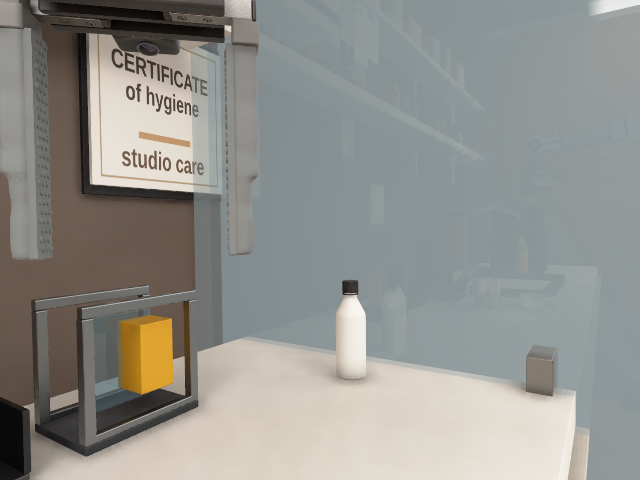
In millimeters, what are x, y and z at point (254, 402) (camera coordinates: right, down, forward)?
(-105, 261, 708)

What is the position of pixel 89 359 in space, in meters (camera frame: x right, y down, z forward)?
(-0.286, 0.148, 0.545)

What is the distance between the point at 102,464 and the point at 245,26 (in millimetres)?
538

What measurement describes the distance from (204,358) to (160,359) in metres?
0.312

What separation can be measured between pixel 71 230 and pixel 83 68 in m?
0.354

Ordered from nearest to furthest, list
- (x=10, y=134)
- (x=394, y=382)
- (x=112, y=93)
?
(x=10, y=134) < (x=394, y=382) < (x=112, y=93)

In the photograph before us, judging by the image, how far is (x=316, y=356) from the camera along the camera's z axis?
37.66 inches

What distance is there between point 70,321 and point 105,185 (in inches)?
12.06

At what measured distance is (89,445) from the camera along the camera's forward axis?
0.546 metres

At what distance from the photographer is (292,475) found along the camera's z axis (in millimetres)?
497

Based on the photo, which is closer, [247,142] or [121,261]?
[247,142]

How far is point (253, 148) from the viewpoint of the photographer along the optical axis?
20.9 cm

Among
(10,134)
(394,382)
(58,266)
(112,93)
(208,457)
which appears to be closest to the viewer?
(10,134)

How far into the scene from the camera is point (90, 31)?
21.5cm

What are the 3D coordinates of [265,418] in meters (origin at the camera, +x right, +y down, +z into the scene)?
(-0.080, 0.263, 0.647)

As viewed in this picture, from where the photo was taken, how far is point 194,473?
1.653ft

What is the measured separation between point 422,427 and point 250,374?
36.0 centimetres

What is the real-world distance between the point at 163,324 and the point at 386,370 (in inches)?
17.13

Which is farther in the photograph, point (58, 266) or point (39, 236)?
point (58, 266)

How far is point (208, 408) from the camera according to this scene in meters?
0.686

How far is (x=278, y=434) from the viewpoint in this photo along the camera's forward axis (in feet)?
1.958

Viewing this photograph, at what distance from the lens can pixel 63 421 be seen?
2.027ft

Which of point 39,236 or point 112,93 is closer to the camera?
point 39,236
